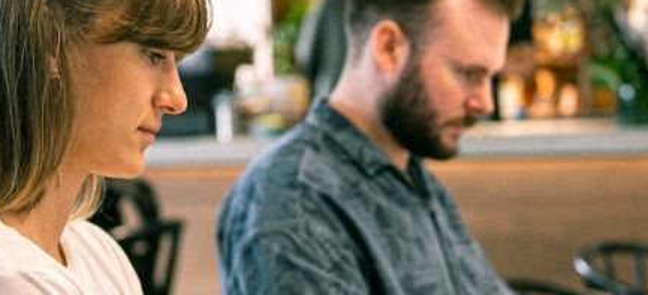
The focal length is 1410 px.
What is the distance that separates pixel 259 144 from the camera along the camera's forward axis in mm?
5959

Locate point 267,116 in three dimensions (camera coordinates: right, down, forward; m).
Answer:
(-0.25, -0.14, 6.18)

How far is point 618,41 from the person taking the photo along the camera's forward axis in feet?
17.6

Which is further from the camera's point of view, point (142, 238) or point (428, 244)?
point (142, 238)

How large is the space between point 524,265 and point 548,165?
0.43 metres

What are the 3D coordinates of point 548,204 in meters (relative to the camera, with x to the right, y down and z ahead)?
(0.89, 0.22, 5.56)

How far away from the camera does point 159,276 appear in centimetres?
618

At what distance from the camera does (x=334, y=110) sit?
93.2 inches

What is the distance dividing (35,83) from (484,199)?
14.5ft

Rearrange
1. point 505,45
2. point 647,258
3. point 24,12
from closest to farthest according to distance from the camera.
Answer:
point 24,12
point 505,45
point 647,258

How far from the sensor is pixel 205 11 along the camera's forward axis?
1514 mm

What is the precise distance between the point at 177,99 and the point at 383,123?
0.93 meters

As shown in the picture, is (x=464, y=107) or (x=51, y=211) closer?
(x=51, y=211)

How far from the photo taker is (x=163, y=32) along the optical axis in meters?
1.43

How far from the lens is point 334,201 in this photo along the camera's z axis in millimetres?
2203

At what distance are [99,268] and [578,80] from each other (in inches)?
288

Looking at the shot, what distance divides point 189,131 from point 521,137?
1.55 meters

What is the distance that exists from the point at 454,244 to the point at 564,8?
14.1 feet

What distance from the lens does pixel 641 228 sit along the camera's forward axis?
542 cm

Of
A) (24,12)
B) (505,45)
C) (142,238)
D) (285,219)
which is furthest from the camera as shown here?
(142,238)

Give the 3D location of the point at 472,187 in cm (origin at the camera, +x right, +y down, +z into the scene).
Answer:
(59, 16, 564)

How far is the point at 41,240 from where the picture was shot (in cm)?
147
